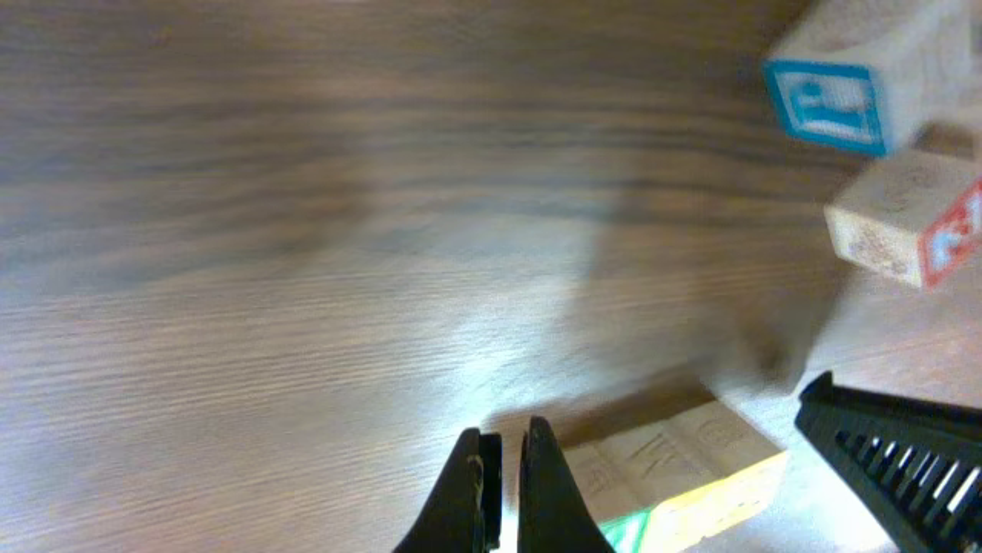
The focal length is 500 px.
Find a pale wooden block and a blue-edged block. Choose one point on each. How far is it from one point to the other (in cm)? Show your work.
Pale wooden block: pixel (867, 68), depth ≈ 11.2 cm
Blue-edged block: pixel (826, 94), depth ≈ 12.6 cm
Difference across the image ≈ 0.1 cm
Depth difference = 12.6 − 11.2 = 1.4 cm
Straight-line distance = √(difference across the image² + depth difference²) = √(0.1² + 1.4²) = 1.4 cm
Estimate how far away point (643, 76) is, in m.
0.12
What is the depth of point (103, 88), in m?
0.08
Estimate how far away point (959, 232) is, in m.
0.16
